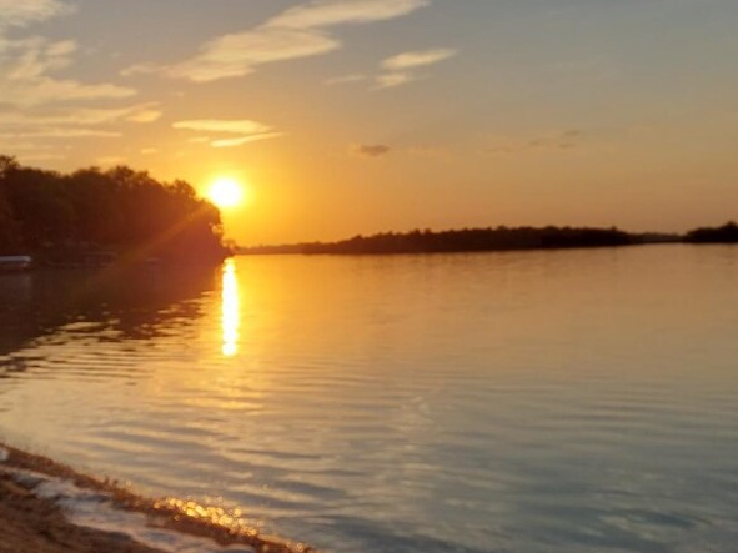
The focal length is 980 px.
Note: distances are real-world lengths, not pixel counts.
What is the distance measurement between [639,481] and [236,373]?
1510 cm

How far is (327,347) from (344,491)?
20.5 metres

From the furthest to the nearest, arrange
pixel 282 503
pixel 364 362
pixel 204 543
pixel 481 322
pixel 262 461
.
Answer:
pixel 481 322, pixel 364 362, pixel 262 461, pixel 282 503, pixel 204 543

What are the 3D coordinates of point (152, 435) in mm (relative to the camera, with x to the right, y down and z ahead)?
(-4078, 2992, 18281)

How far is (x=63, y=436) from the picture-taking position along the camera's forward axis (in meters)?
18.2

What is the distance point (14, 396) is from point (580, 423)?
1331 cm

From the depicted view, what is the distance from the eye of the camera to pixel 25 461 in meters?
14.8

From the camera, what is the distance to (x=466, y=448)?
16.8 metres

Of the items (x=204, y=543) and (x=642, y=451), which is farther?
(x=642, y=451)

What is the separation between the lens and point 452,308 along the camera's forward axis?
5196 cm

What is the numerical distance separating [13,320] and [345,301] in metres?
22.4

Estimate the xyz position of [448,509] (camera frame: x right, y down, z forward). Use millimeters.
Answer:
(1039, 3050, 12784)

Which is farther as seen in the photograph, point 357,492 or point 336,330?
point 336,330

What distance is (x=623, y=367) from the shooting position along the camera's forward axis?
26.8 metres

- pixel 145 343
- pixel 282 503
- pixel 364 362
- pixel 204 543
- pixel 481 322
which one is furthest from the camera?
pixel 481 322

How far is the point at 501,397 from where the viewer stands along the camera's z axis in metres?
22.4

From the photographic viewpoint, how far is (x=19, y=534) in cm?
1037

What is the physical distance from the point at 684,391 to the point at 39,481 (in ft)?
49.1

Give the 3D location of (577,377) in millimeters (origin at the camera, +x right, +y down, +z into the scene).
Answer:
(5314, 2586, 25167)

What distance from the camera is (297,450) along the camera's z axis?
16.6m

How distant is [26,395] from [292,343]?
13.9 meters

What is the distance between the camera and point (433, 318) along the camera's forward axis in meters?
45.8

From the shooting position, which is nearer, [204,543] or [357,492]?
[204,543]
